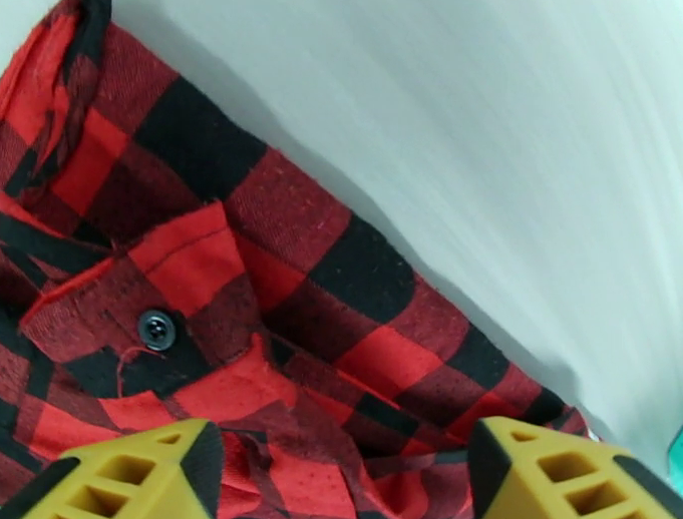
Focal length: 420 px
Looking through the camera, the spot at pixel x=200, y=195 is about 13.0 cm away.
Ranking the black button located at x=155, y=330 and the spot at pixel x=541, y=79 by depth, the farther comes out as the spot at pixel x=541, y=79.
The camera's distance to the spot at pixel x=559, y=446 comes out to 7.1 cm.
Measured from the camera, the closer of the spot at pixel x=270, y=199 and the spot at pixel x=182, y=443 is the spot at pixel x=182, y=443.
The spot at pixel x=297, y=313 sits 15.3 cm from the camera.
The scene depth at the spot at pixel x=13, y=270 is 12.4 cm.
